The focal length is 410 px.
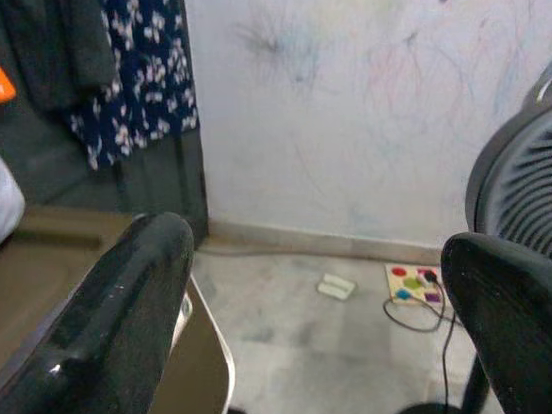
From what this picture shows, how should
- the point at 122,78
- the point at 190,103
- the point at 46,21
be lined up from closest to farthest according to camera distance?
the point at 46,21, the point at 122,78, the point at 190,103

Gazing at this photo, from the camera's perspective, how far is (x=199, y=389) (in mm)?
364

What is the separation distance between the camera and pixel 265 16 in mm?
1188

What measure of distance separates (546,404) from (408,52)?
4.011ft

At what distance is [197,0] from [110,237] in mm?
1082

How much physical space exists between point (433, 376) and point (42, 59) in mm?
1090

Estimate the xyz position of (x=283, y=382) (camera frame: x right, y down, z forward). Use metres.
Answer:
(0.019, 0.437, 1.001)

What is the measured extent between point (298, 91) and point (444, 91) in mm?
429

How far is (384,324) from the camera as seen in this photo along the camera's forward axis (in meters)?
1.16

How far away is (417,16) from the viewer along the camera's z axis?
1.10 metres

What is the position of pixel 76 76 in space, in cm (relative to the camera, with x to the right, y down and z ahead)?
(-34.4, -22.6, 72.5)

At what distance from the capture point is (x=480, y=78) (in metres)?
1.13

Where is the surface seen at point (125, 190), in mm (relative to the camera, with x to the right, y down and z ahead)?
(-373, -41, 1032)

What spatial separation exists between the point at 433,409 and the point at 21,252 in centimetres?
90.0

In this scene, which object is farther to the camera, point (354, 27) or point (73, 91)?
point (354, 27)

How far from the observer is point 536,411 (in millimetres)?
66

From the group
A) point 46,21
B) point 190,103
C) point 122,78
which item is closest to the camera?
point 46,21

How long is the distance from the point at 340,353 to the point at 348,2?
957mm

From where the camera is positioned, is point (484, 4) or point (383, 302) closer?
point (484, 4)

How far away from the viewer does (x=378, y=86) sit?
3.929 feet

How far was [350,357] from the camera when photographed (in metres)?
1.06

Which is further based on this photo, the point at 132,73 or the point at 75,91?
the point at 132,73

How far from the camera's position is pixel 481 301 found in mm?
83
